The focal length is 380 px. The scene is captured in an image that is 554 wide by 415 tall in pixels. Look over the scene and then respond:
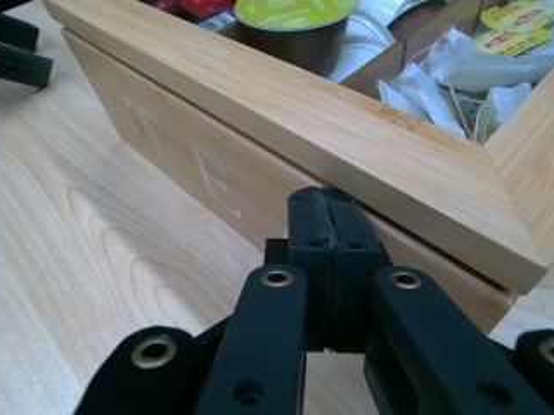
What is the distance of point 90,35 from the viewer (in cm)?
16.9

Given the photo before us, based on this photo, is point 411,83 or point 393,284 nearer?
point 393,284

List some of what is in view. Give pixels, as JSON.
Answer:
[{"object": "green-lidded capsule", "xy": [295, 14]}]

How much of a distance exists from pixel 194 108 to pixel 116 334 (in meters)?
0.105

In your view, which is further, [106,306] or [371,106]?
[106,306]

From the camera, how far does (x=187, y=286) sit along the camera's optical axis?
0.175 meters

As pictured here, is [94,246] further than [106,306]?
Yes

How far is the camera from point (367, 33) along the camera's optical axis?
16.4 cm

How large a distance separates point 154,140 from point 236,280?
0.085 m

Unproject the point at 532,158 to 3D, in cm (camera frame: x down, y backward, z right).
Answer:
(-1.0, -7.5, 5.3)

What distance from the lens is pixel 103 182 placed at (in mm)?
228

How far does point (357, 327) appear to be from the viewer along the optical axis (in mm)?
80

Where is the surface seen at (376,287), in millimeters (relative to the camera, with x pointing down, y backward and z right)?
(15, -70, 19)

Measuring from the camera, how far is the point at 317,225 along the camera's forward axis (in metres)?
0.082

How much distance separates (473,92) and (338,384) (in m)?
0.119

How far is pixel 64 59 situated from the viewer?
13.21 inches

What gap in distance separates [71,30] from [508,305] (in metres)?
0.211

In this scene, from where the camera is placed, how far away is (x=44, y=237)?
0.677 ft
